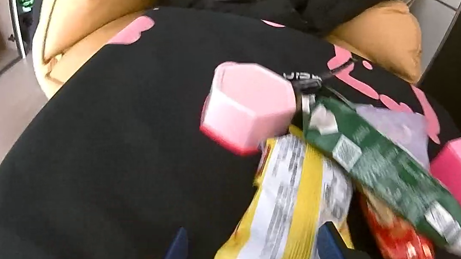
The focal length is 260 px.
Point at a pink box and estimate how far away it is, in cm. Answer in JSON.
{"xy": [250, 106], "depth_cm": 15.8}
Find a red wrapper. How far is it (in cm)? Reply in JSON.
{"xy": [401, 244], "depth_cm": 13.5}
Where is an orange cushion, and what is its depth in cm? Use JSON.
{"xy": [385, 33], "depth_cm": 38.1}
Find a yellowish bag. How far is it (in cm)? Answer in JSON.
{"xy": [304, 191], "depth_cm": 13.8}
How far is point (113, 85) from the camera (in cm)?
18.2
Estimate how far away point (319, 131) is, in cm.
15.8
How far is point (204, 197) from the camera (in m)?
0.146
